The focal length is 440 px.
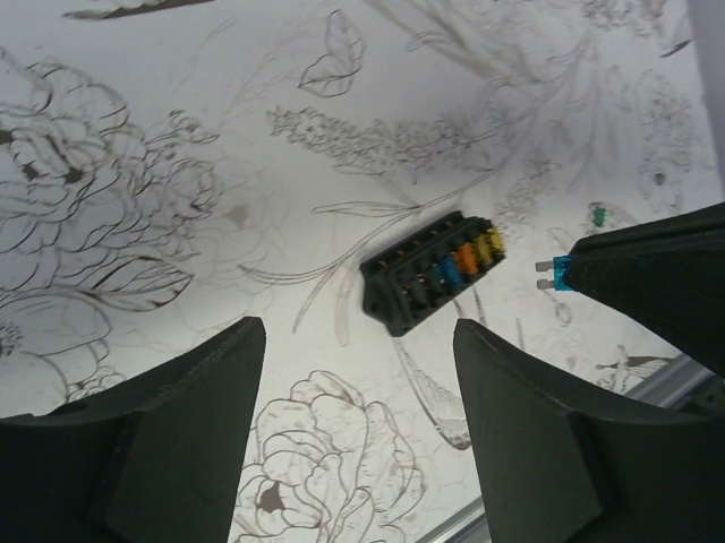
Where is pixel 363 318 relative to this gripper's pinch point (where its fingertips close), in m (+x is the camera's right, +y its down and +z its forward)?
(0.006, 0.010, 0.128)

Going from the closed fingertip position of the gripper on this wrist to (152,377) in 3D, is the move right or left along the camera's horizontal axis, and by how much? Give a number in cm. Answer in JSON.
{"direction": "left", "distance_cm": 3.8}

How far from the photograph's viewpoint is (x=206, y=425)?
9.7 cm

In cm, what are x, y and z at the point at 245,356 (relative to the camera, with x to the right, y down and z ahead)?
(-3.4, 2.4, 12.7)

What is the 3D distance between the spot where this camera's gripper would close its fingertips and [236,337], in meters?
0.040

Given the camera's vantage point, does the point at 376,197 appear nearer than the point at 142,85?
No

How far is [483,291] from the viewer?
0.336 m

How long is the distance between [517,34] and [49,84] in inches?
14.00

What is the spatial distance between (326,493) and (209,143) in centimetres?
20.8

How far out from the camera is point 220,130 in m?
0.241

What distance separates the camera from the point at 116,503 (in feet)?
0.213

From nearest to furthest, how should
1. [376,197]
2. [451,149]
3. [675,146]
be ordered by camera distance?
[376,197] < [451,149] < [675,146]

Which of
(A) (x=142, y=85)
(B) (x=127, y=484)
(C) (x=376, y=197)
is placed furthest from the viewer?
(C) (x=376, y=197)

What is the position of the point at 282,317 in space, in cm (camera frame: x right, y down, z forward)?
(-4.5, 2.5, 25.0)

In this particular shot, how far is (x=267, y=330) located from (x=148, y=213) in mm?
86

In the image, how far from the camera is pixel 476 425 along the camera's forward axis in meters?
0.122

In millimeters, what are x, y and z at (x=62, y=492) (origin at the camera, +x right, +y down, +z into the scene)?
(-39, 28, 57)

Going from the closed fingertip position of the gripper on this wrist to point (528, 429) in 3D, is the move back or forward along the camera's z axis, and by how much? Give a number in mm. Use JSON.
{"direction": "back", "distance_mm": 67}

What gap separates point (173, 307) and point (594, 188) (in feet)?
1.290

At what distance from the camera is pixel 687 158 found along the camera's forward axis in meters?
0.543

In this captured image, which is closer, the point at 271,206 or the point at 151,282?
the point at 151,282

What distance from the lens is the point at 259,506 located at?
0.235 meters

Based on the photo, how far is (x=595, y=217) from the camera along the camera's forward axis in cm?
42.4

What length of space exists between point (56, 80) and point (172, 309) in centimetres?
11.8

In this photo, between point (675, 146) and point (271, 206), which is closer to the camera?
point (271, 206)

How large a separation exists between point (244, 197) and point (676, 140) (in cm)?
54.4

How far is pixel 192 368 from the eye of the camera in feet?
0.323
